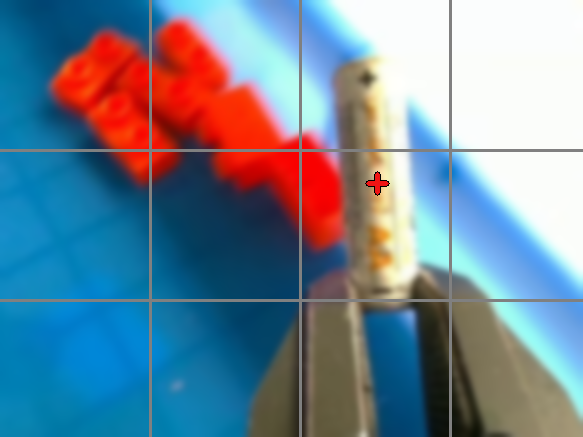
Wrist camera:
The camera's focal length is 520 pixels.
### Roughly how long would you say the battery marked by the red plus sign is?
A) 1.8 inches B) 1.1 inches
A

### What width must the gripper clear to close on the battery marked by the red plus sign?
0.5 inches

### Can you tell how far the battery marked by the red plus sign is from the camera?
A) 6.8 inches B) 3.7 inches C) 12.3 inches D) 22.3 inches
B

